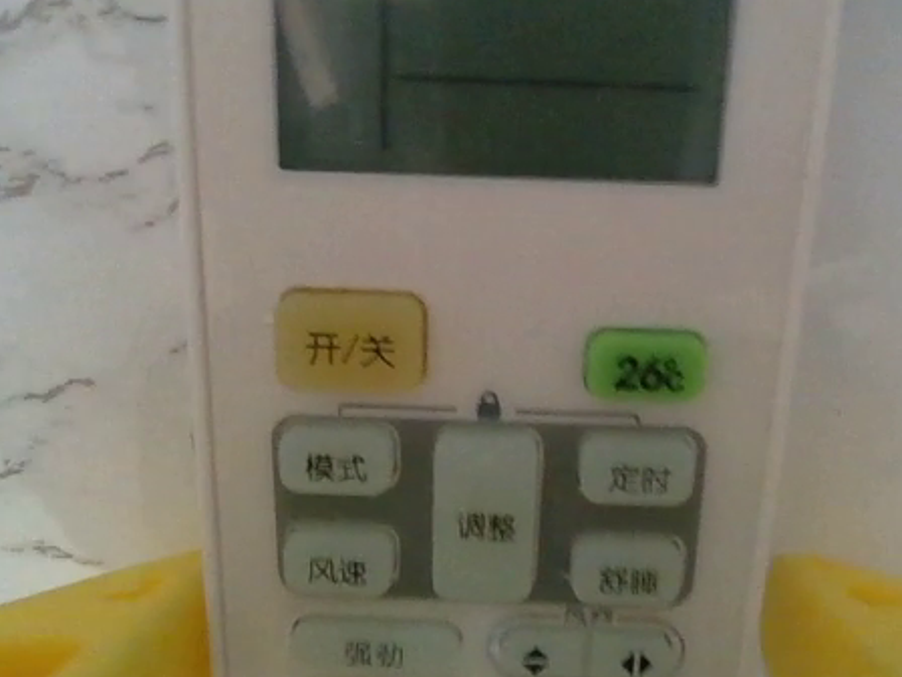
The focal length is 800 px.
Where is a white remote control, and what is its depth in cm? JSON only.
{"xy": [510, 43], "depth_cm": 6.4}
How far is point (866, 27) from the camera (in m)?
0.08
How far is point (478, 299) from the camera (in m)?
0.07
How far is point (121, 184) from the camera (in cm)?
8.5
